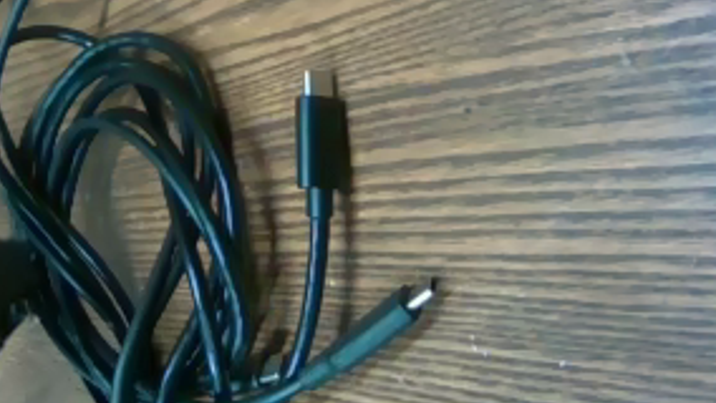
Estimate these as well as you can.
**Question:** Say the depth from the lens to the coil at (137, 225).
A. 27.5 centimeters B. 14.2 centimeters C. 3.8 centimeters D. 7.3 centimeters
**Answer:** A

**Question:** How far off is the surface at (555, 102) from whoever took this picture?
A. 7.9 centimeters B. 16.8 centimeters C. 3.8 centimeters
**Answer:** B

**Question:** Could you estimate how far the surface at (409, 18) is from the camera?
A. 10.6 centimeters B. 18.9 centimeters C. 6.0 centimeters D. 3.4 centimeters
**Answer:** B

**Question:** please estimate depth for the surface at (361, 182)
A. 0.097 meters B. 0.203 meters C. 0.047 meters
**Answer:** B

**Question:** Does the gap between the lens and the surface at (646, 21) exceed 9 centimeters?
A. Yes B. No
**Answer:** A

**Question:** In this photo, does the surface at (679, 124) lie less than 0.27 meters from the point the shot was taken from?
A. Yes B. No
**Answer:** A

